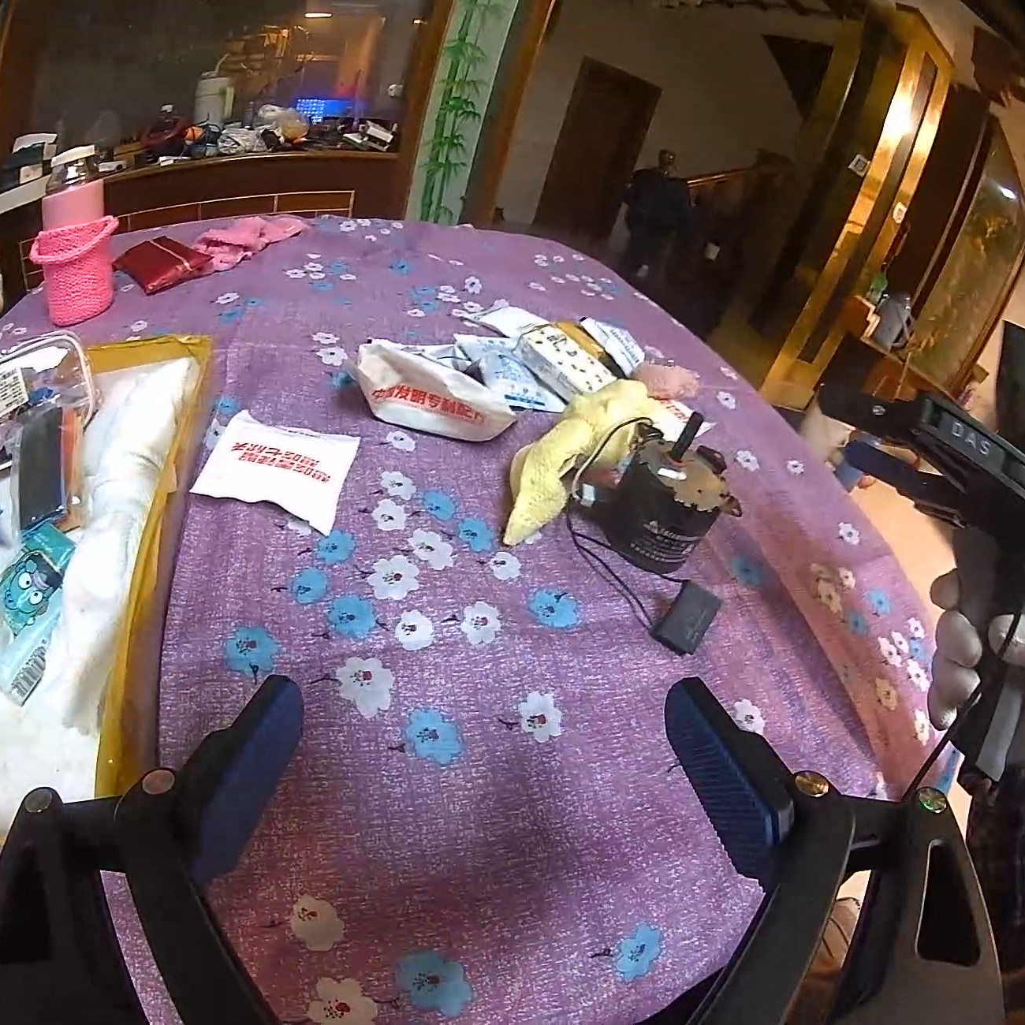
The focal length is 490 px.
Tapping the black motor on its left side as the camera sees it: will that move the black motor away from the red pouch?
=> Yes
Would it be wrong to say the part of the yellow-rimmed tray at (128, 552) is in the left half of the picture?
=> No
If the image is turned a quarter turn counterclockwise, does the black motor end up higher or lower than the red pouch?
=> Higher
